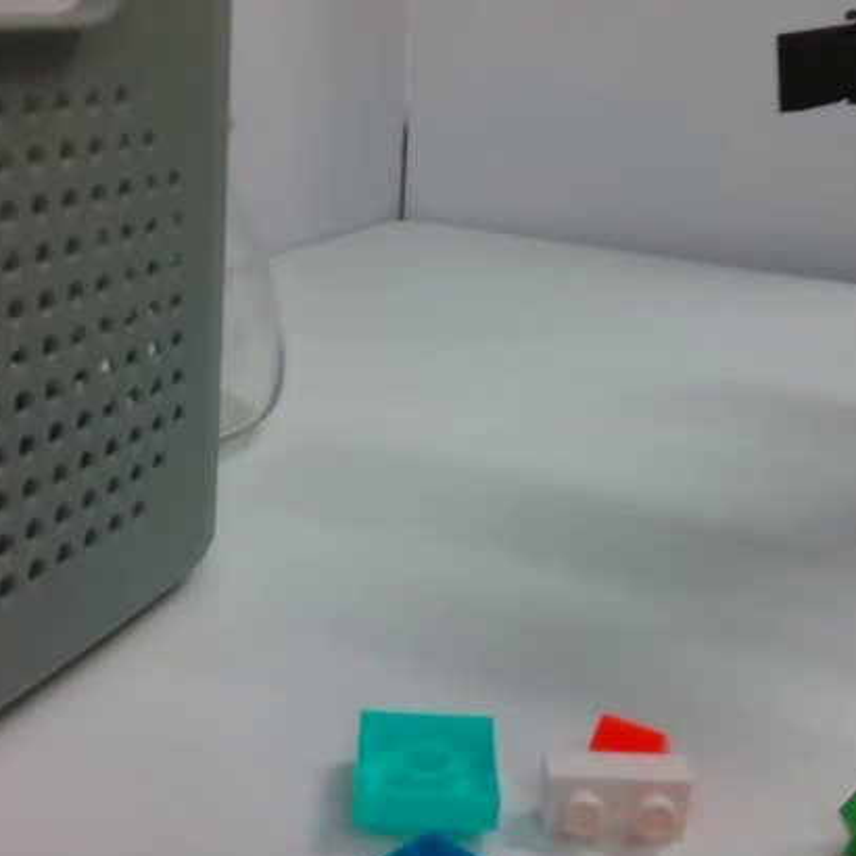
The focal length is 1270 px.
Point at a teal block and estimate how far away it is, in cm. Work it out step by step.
Position in the image: (424, 771)
Edge pixels: (353, 774), (497, 774)
Span in the image = 497 − 353 = 144 px
Physical span ≈ 3.2 cm
Distance from the camera = focal length × physical span ÷ span in the image = 1270 × 3.2 ÷ 144 = 28.2 cm
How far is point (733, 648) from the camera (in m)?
0.36
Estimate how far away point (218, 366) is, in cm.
35.9
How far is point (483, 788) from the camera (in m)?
0.28
